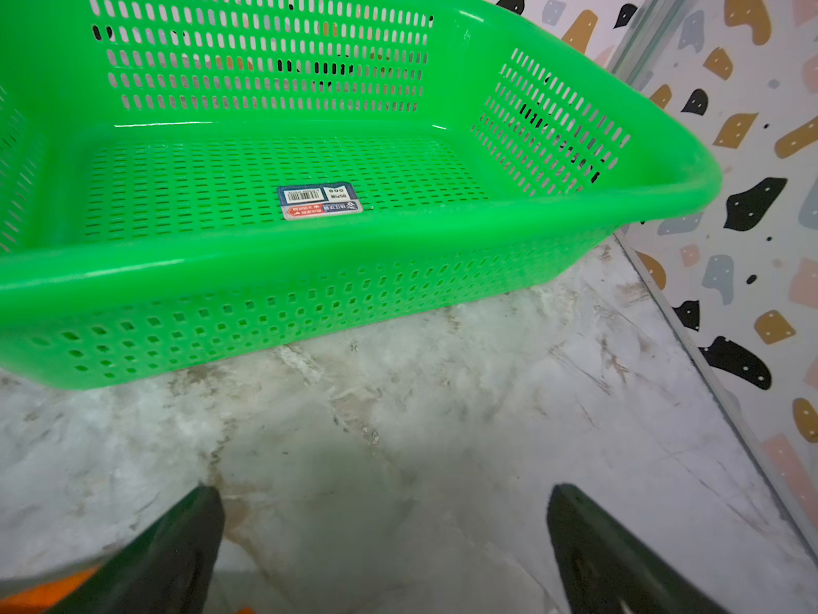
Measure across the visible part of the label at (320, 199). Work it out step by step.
Real size: about 5.4 cm
Edge pixels: (279, 204), (356, 195)
Size in the image = sqrt((356 - 279)^2 + (204 - 195)^2) = 78 px
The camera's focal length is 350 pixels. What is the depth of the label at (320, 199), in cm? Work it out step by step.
Depth = focal length * real size / size in the image = 350 * 5.4 / 78 = 24.2 cm
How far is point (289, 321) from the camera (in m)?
0.150
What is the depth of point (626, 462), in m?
0.177
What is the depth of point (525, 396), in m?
0.189
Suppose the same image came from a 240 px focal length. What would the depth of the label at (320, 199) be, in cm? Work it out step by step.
Depth = focal length * real size / size in the image = 240 * 5.4 / 78 = 16.6 cm
